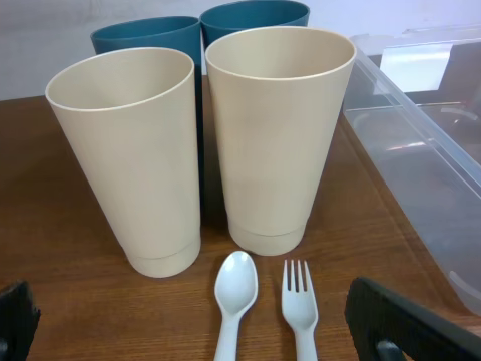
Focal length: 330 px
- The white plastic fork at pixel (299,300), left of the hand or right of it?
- right
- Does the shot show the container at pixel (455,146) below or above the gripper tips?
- above
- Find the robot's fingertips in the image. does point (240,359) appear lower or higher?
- lower
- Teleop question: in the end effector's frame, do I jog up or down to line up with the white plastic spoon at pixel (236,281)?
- down
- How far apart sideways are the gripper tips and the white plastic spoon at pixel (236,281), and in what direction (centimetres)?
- right: 3.4 cm
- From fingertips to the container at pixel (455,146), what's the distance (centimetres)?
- 20.5 cm
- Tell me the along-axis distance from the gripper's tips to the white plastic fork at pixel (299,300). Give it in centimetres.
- 11.0 cm
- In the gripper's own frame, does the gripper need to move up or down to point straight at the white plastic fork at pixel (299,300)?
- down
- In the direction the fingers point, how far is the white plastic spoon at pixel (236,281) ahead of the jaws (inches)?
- 5.0 in
